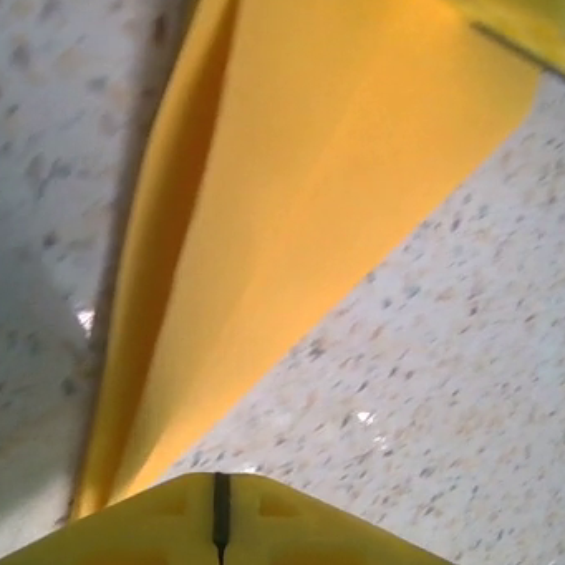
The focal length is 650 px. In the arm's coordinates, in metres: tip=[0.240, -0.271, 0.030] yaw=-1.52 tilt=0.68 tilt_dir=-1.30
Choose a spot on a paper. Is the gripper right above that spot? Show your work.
Paper: pixel (358, 100)
Going straight down, the gripper lands at: (154, 450)
Gap right in the picture ~ 0.045 m
Gap up in the picture ~ 0.054 m
Picture right, in the arm's axes = (cos(yaw), sin(yaw)) = (cos(-1.52), sin(-1.52)) = (0.051, -0.999)
Picture up, in the arm's axes = (-sin(yaw), cos(yaw)) = (0.999, 0.051)
Move = gap right * picture right + gap up * picture up = 0.045 * (0.051, -0.999) + 0.054 * (0.999, 0.051) = (0.056, -0.042) m
Goal = tip + move = (0.240, -0.271) + (0.056, -0.042) = (0.296, -0.313) m
Length of the move = sqrt(0.056**2 + (-0.042)**2) = 0.070 m
Lined up (within 0.02 m)? 0.070 >= 0.02, so no
